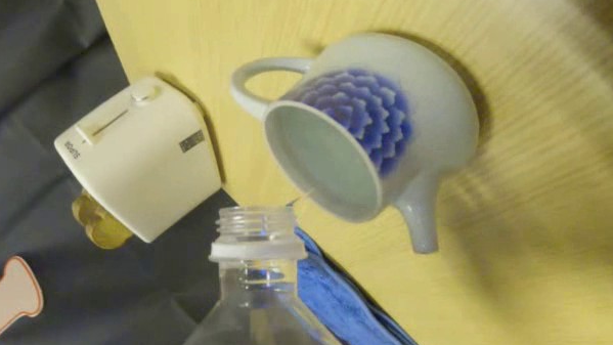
Report the depth value at the spot at pixel [513, 335].
[A] 207 mm
[B] 135 mm
Answer:
A
What distance separates the spot at pixel [25, 289] from the camera?
[A] 382 mm
[B] 681 mm
Answer:
A
depth from camera for the spot at pixel [96, 339]
[A] 366 mm
[B] 689 mm
Answer:
A
How far back from the lens is the spot at pixel [288, 217]?
[A] 172 mm
[B] 110 mm
Answer:
B
